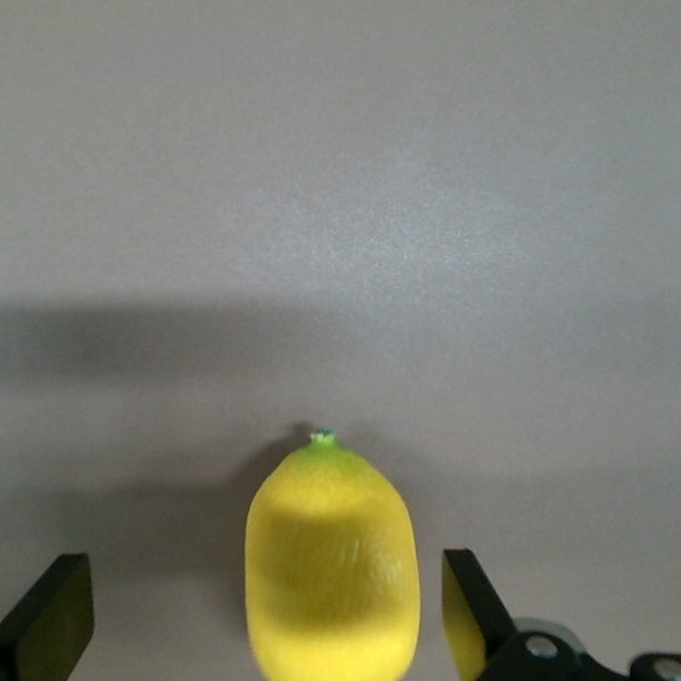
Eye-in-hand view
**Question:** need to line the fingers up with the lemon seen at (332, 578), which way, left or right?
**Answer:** right

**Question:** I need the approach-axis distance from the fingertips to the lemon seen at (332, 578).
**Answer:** about 1.4 centimetres

